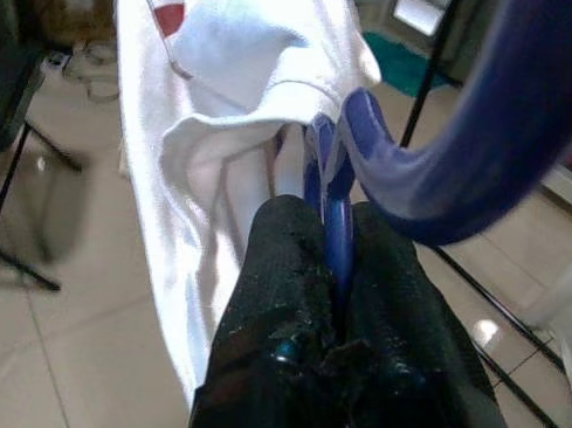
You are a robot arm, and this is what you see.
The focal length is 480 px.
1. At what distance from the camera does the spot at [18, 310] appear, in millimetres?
1009
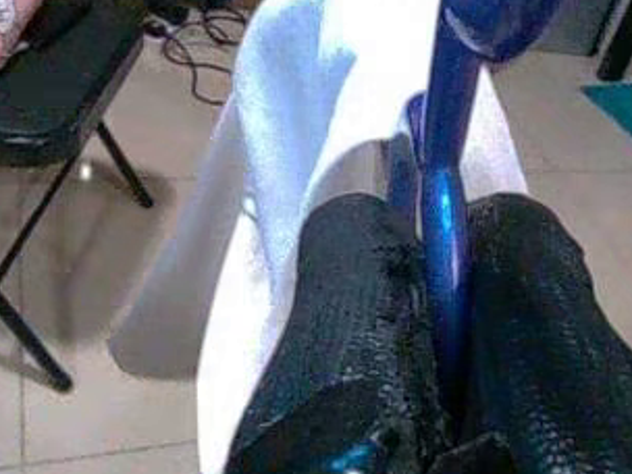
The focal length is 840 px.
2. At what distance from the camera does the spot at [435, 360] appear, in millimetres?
70
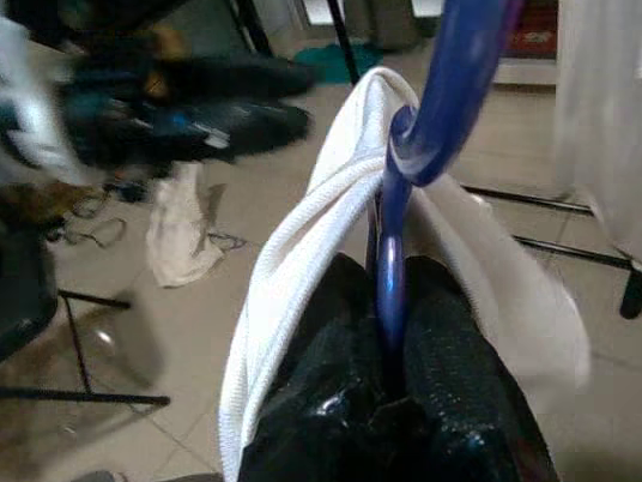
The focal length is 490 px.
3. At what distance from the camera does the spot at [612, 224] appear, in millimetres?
983
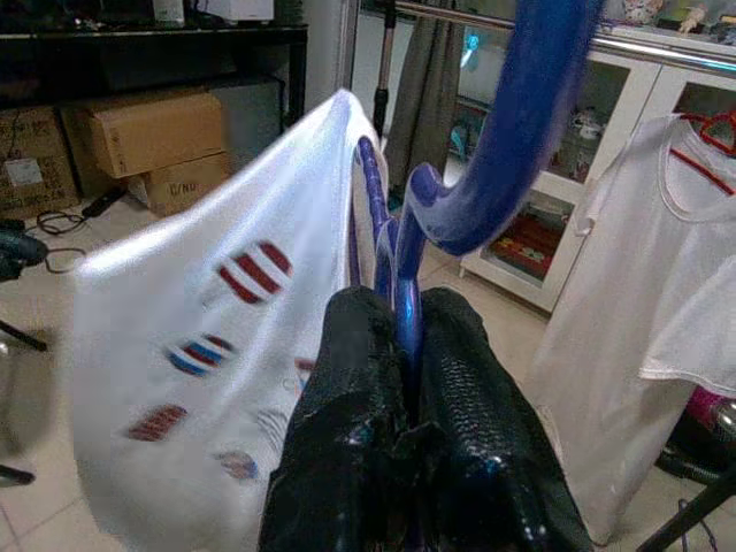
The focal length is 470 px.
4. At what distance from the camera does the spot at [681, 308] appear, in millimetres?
611
